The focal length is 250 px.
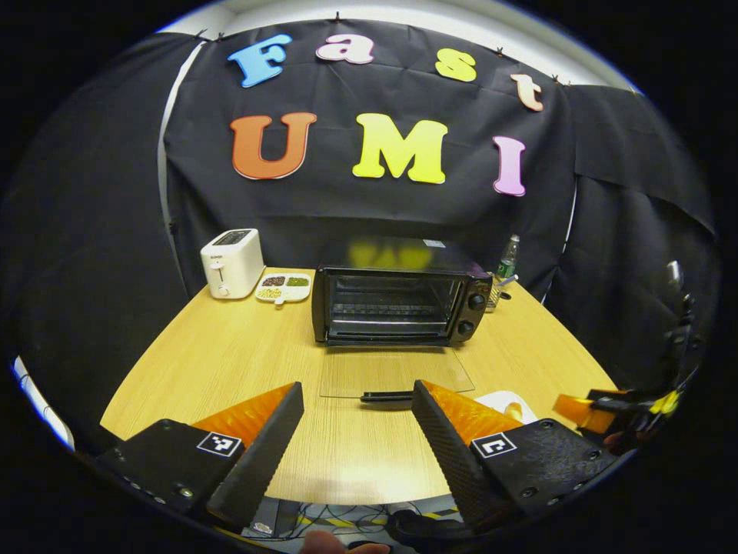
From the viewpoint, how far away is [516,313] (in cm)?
60.9

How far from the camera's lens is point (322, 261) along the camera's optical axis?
1.353 feet

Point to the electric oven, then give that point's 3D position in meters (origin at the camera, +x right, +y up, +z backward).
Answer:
(400, 306), at (0.069, -0.074, -0.534)

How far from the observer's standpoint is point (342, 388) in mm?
370

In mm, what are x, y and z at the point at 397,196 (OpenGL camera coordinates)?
(102, 320, -818)

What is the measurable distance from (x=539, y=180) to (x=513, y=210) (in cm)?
21.4

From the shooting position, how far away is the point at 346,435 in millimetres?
285

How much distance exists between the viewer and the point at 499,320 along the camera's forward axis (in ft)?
1.896

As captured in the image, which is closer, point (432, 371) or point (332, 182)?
point (432, 371)

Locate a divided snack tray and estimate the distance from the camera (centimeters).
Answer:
(284, 287), 63.6 centimeters

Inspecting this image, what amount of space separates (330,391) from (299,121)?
2.865 feet

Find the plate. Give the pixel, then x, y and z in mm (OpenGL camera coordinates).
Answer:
[499, 401], at (234, -249, -340)

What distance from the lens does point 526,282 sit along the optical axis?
0.977m

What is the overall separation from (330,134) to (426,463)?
978mm

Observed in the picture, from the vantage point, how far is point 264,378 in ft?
1.186

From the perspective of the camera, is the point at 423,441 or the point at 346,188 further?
the point at 346,188

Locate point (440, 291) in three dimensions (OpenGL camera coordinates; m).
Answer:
(0.154, -0.034, -0.510)

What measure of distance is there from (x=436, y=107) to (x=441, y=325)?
0.853 meters

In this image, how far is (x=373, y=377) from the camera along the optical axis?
1.307 feet

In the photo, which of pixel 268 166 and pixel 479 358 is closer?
pixel 479 358

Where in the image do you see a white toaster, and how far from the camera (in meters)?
[231, 262], 0.518 meters

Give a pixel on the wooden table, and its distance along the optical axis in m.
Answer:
(221, 369), 0.355 m
